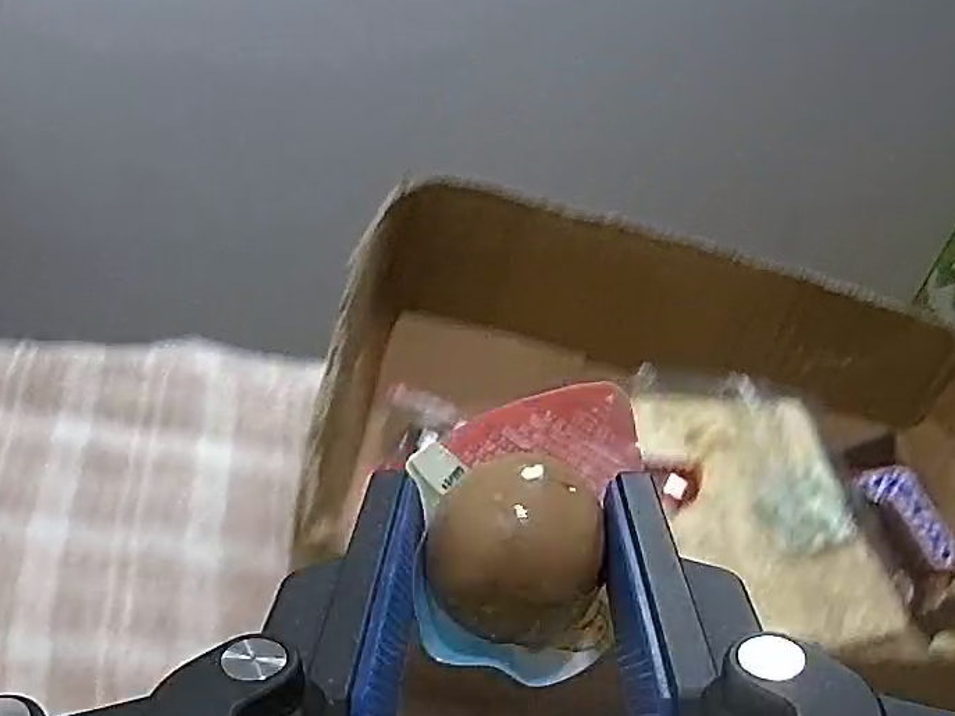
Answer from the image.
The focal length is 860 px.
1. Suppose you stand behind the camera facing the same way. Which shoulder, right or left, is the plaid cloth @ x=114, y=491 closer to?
Left.
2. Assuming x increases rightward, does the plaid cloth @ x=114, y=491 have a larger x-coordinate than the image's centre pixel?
No.
